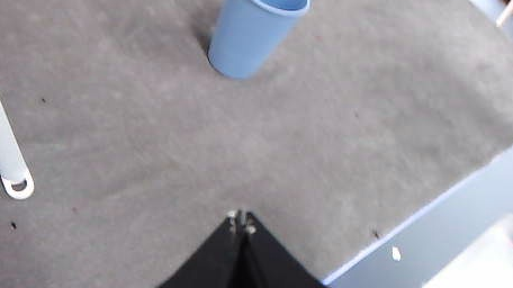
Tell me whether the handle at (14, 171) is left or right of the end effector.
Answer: Left, no doubt.
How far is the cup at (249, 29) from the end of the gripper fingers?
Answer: Around 39.0 centimetres to the cup at (249, 29).
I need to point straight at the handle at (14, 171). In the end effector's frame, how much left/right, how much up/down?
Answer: It's 16.6 centimetres left and 9.0 centimetres down.
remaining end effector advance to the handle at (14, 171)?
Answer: Something like 22.5 centimetres.
